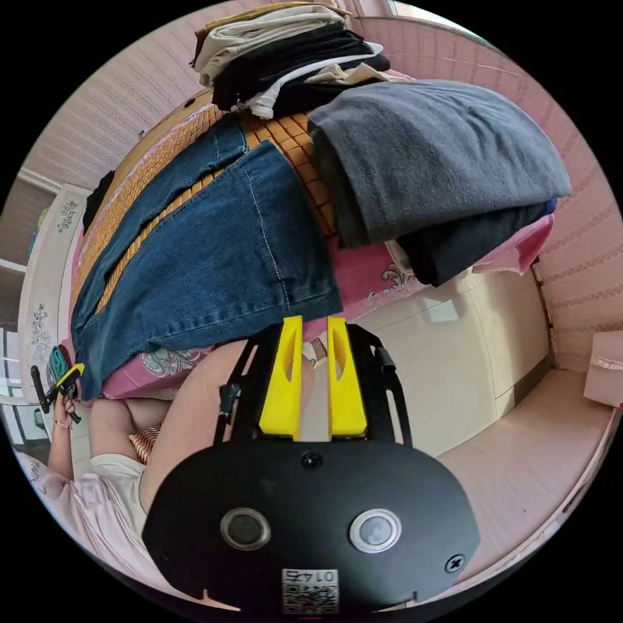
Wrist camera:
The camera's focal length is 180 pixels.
Query: How far is the surface at column 444, row 328 located from the surface at column 331, row 289? Report lengths in centimeters.
Result: 61.5cm
Query: What's the camera depth reading for the surface at column 332, row 291? Report lengths in centimeters.
Result: 17.2cm
Query: Depth of the surface at column 205, row 195 from the viewer? Report lengths in centimeters.
Result: 18.2cm
Query: Tell me the distance from the camera to the surface at column 396, row 335. Report lengths in centimeters.
Result: 60.5cm
Query: What's the extra depth of the surface at column 410, row 302 beyond the surface at column 331, row 289? Report lengths in centimeters.
Result: 43.3cm
